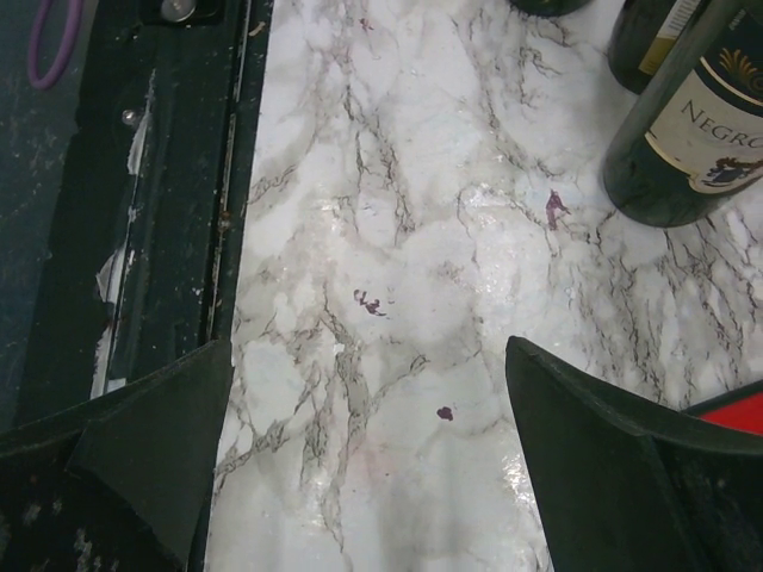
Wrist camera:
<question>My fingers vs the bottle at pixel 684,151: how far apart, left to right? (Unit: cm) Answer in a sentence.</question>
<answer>Measured left/right from the fingertips, the bottle at pixel 684,151 sits 14.8 cm right.</answer>
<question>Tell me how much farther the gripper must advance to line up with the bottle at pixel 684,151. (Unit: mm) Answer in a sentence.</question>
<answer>The remaining forward travel before the fingers are even with the bottle at pixel 684,151 is 108 mm.</answer>
